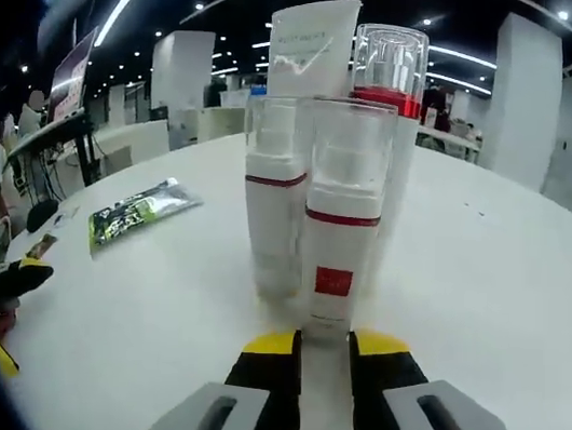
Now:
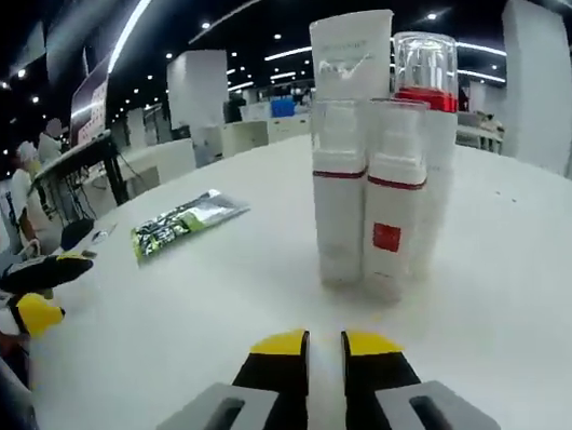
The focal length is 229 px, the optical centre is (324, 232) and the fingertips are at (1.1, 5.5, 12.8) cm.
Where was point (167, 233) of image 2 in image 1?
[121, 223]
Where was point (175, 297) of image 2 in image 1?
[121, 294]
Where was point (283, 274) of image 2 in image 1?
[225, 279]
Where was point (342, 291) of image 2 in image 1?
[280, 302]
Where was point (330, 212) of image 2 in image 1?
[264, 220]
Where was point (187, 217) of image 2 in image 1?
[141, 207]
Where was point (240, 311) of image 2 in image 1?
[180, 315]
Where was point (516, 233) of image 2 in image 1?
[479, 249]
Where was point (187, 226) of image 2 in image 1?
[141, 216]
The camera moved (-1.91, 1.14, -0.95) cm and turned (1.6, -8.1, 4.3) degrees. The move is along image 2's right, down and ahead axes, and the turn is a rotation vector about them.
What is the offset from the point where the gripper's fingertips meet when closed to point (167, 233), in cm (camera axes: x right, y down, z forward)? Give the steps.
Match in image 1: (121, 223)
Lens distortion: too large to triangulate
Depth: about 23.5 cm
Right of the camera: about -19.4 cm
Down from the camera: about 0.1 cm
Offset = (right, down, depth) - fingertips = (-19.4, 0.1, 23.5) - (1.1, 5.5, 12.8) = (-20.5, -5.4, 10.7) cm
If I closed now, would that point be between the fingertips? no
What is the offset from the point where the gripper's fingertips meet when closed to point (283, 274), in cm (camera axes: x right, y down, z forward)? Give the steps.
Match in image 1: (225, 279)
Lens distortion: too large to triangulate
Depth: about 18.6 cm
Right of the camera = (x - centre x) * depth / focal length = (283 - 324) * 18.6 / 229 = -3.3 cm
Down from the camera = (y - centre y) * depth / focal length = (274 - 232) * 18.6 / 229 = 3.4 cm
Offset = (right, down, depth) - fingertips = (-3.3, 3.4, 18.6) - (1.1, 5.5, 12.8) = (-4.4, -2.1, 5.8) cm
If I closed now, would that point be between the fingertips? no
